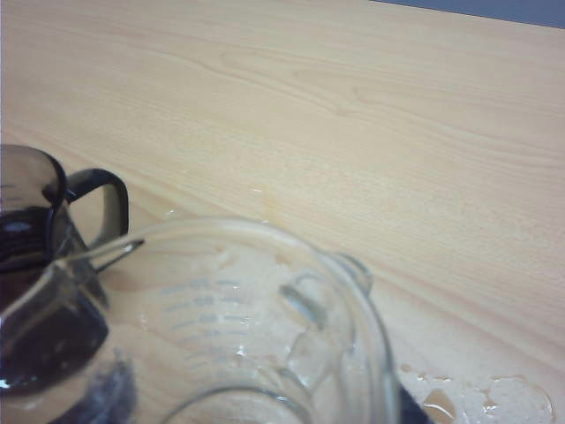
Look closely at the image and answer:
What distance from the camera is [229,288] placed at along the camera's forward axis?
159 millimetres

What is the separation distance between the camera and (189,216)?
0.189 m

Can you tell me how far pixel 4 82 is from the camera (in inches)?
11.51

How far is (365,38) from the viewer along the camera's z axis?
351mm

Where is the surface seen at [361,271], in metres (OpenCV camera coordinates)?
(0.031, 0.025, 0.167)

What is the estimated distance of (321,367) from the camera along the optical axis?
13.7 cm

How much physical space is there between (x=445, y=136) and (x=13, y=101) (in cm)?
28.2

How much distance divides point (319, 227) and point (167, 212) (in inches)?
2.88

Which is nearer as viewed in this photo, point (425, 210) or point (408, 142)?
point (425, 210)

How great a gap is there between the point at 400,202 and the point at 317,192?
0.135 feet

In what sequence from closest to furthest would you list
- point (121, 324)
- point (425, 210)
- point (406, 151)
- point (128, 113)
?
point (121, 324)
point (425, 210)
point (406, 151)
point (128, 113)

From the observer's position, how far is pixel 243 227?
186mm

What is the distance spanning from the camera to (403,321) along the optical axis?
0.493ft

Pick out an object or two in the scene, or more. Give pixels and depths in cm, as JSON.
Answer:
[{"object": "measuring cup", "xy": [237, 327], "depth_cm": 14.7}]

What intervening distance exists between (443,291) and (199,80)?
223mm

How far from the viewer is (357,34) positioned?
1.176 feet

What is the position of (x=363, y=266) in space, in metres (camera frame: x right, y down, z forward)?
(0.032, 0.023, 0.169)

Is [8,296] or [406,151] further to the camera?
[406,151]
